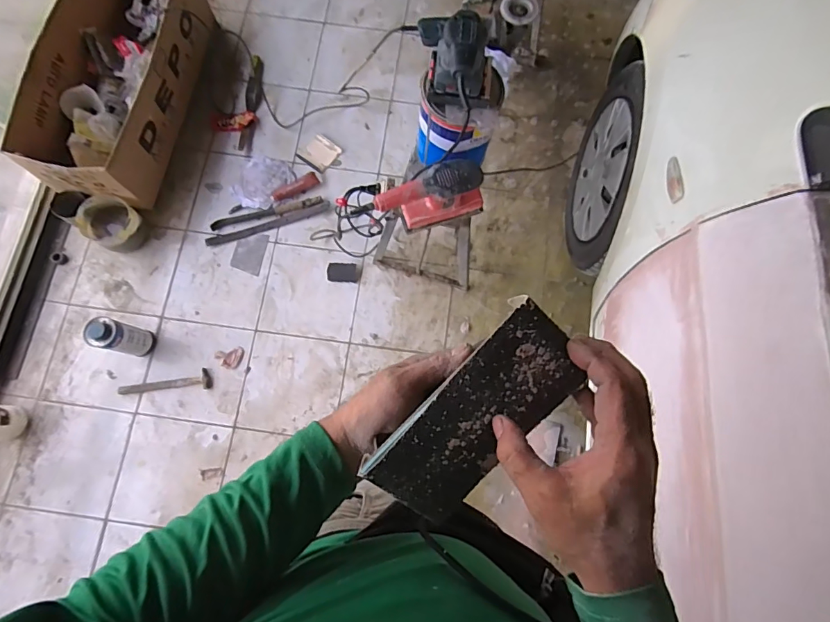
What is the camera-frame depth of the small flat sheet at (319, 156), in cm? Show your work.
Opposite edges: (307, 143), (334, 163)
True size parallel to the image plane ≈ 11.8 cm
Apparent size = √((334 - 307)² + (163 - 143)²) = 34 px
Focal length ≈ 450 px
Distance from the camera = focal length · true size / apparent size = 450 · 11.8 / 34 = 156.2 cm
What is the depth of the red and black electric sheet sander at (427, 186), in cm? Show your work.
Opposite edges: (383, 212), (476, 163)
True size parallel to the image plane ≈ 23.2 cm
Apparent size = √((476 - 383)² + (212 - 163)²) = 105 px
Distance from the camera = focal length · true size / apparent size = 450 · 23.2 / 105 = 99.4 cm
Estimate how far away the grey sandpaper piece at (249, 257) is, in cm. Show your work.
Opposite edges: (264, 234), (252, 275)
True size parallel to the image plane ≈ 14.6 cm
Apparent size = √((264 - 252)² + (275 - 234)²) = 43 px
Distance from the camera = focal length · true size / apparent size = 450 · 14.6 / 43 = 152.8 cm
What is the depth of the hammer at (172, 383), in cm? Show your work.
Opposite edges: (118, 387), (213, 380)
True size parallel to the image plane ≈ 30.0 cm
Apparent size = √((213 - 118)² + (387 - 380)²) = 95 px
Distance from the camera = focal length · true size / apparent size = 450 · 30.0 / 95 = 142.1 cm
